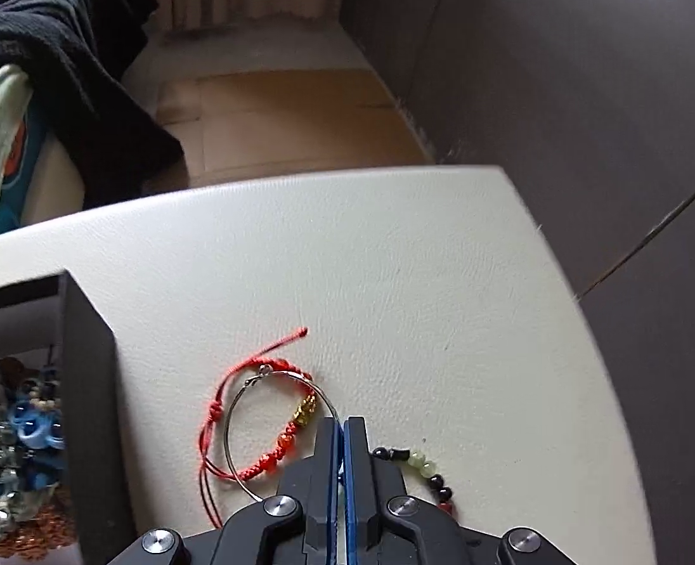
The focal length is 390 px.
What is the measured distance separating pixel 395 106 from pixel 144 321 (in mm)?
1079

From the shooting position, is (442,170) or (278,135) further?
(278,135)

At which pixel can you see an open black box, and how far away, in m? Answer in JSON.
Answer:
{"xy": [80, 413], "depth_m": 0.105}

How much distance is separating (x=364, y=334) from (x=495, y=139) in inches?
27.45

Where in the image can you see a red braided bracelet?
(271, 456)

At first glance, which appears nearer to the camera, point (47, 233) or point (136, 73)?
point (47, 233)

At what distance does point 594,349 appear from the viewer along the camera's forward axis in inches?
8.10

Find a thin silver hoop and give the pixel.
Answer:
(240, 431)

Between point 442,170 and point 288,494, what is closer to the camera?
point 288,494

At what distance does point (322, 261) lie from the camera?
8.07 inches

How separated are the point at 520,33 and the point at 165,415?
798 millimetres

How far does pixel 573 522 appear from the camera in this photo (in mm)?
150

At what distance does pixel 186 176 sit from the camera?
31.50 inches

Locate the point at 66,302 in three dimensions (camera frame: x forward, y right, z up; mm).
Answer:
(112, -99, -4)

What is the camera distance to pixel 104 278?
0.177 metres

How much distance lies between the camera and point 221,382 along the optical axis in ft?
0.534

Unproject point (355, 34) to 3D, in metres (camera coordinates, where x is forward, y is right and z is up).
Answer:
(1.250, 0.035, 0.933)

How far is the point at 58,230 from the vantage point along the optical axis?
0.186 m

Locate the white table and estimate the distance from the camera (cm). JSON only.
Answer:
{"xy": [397, 280], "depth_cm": 20.7}

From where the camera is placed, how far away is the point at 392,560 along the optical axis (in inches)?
2.48

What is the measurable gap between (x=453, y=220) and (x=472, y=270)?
0.037 meters
